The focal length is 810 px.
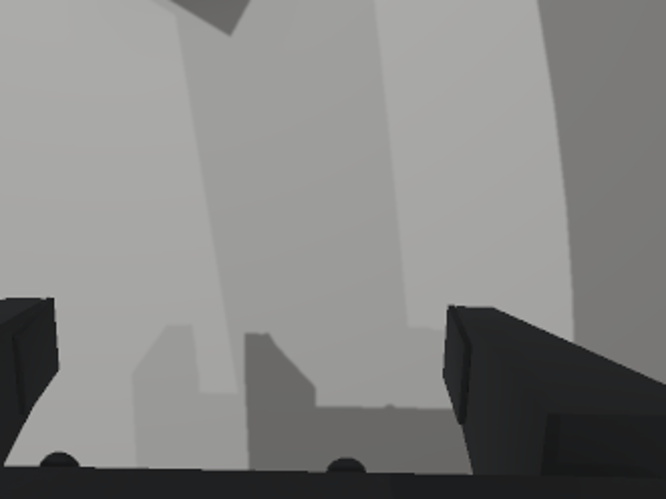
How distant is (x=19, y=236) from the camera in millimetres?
297

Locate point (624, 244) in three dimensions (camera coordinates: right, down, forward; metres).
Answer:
(0.109, -0.002, 0.306)

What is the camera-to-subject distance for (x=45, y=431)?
322 mm

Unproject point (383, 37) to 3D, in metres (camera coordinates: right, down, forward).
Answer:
(0.017, -0.073, 0.280)

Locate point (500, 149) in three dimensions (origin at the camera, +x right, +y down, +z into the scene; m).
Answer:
(0.060, -0.036, 0.294)

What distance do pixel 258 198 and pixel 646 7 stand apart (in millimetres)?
150

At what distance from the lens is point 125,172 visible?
0.292 meters

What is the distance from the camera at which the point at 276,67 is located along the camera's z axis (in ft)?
0.926

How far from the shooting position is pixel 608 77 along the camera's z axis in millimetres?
287

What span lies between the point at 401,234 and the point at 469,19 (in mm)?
80

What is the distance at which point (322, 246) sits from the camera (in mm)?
302

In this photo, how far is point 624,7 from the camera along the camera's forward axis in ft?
0.920

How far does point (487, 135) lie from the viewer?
0.958 ft

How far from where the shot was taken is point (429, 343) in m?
0.316
